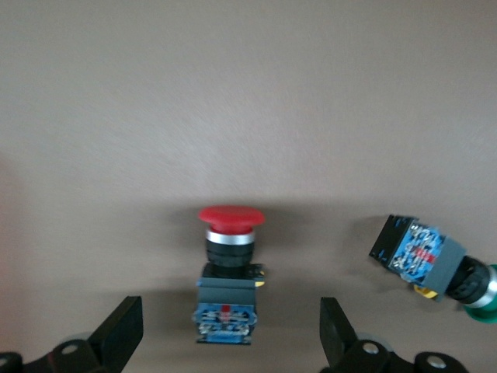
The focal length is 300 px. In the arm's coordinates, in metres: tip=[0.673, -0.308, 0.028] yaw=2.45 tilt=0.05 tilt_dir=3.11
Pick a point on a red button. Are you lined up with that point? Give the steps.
Red button: pixel (227, 257)
Where the gripper would land: (232, 297)
Offset right in the picture ≈ -0.002 m
Offset up in the picture ≈ 0.023 m
Picture right, in the arm's axes = (cos(yaw), sin(yaw)) = (cos(2.45), sin(2.45)) = (-0.770, 0.638)
Picture up, in the arm's axes = (-sin(yaw), cos(yaw)) = (-0.638, -0.770)
Move = offset right × picture right + offset up × picture up = -0.002 × (-0.770, 0.638) + 0.023 × (-0.638, -0.770) = (-0.013, -0.019) m
Goal = tip + move = (0.673, -0.308) + (-0.013, -0.019) = (0.660, -0.327) m
Length of the move = √((-0.013)² + (-0.019)²) = 0.023 m
Lined up (within 0.02 m)? 0.023 ≥ 0.02, so no
